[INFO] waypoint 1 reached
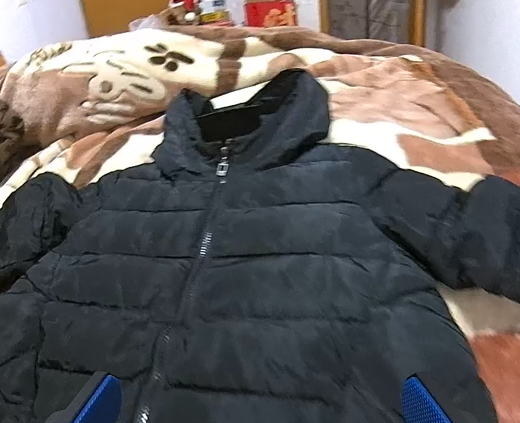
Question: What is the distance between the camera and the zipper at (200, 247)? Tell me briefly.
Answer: Around 0.356 meters.

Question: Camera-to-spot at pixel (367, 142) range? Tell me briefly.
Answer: Approximately 0.550 meters.

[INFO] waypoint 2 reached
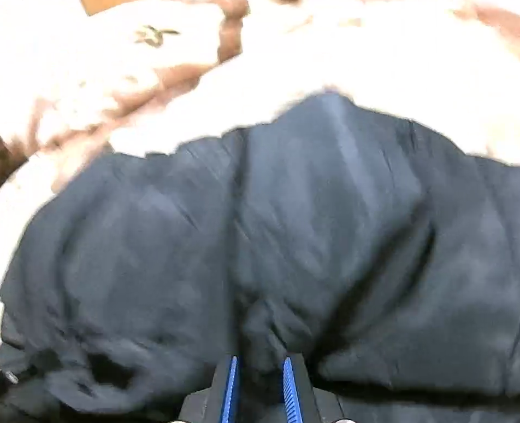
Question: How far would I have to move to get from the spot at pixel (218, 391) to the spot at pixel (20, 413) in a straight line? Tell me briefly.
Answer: Straight line: 0.204 meters.

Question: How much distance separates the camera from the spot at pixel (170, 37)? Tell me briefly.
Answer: About 0.627 meters.

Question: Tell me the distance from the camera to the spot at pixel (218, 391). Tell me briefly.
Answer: About 0.082 meters from the camera.

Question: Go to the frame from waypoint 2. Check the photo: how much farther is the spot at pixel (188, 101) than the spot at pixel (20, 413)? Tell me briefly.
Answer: About 0.391 meters.

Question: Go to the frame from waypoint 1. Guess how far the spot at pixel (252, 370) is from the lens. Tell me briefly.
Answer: Around 0.219 meters.

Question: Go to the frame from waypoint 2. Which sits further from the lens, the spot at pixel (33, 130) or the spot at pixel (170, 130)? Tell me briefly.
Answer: The spot at pixel (33, 130), by depth.

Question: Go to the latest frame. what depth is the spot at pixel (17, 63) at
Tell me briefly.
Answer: Roughly 0.572 meters from the viewpoint.

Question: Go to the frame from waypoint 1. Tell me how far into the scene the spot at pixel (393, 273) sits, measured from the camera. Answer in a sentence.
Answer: The spot at pixel (393, 273) sits about 0.291 meters away.

